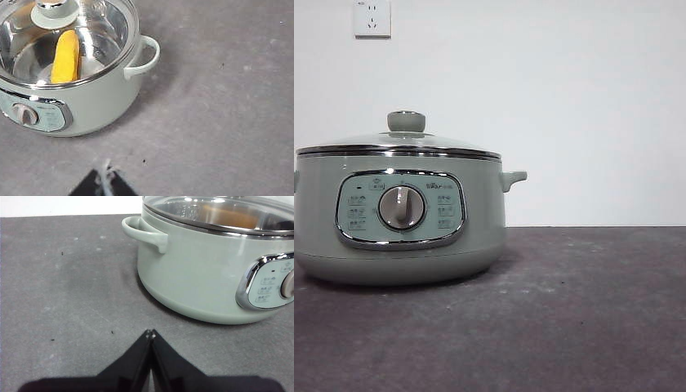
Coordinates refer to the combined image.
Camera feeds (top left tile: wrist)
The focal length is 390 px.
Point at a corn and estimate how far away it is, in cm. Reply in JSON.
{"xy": [65, 57], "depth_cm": 61.5}
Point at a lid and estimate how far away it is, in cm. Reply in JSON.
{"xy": [56, 26], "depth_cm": 53.6}
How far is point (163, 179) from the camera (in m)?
0.561
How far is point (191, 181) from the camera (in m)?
0.555
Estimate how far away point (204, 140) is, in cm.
59.3
